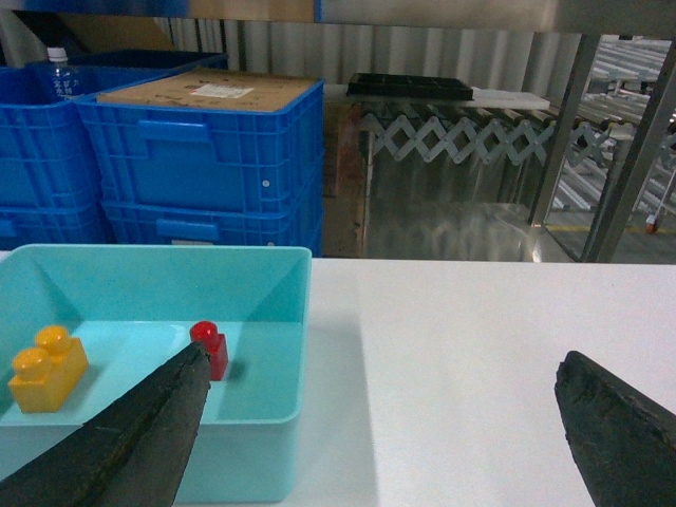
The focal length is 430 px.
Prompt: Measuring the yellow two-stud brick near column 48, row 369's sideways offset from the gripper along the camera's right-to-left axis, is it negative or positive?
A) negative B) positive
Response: B)

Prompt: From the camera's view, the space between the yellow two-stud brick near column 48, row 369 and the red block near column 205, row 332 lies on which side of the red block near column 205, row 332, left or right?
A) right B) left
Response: B)

